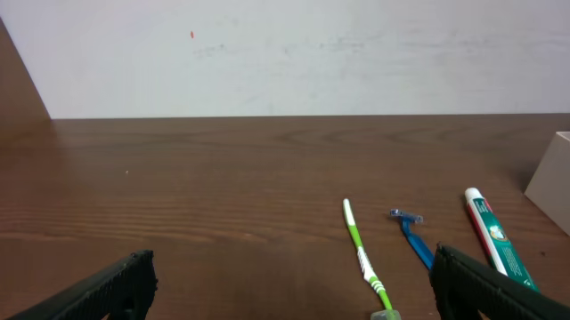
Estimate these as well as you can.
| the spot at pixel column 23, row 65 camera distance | 22.5 in. |
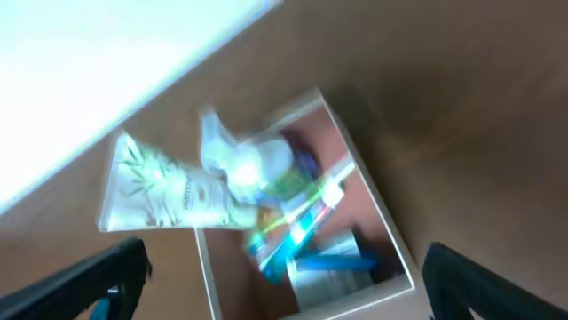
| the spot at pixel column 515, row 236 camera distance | 10.3 in. |
